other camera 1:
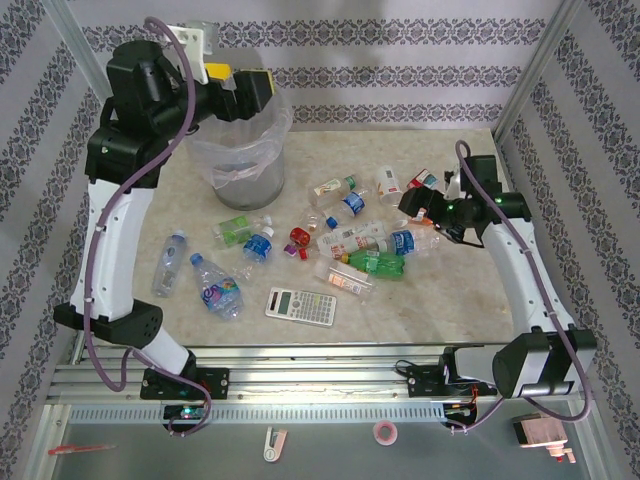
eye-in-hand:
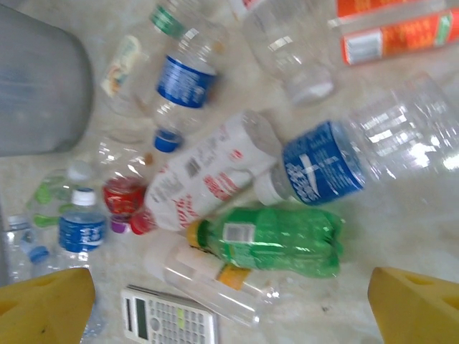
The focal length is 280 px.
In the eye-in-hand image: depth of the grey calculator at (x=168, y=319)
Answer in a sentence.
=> The range from the camera to the grey calculator at (x=168, y=319) is 38.0 cm.
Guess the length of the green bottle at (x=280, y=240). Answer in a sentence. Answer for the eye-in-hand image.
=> The physical length of the green bottle at (x=280, y=240) comes to roughly 14.8 cm.
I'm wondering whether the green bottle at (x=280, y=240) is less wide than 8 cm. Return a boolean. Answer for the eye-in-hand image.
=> True
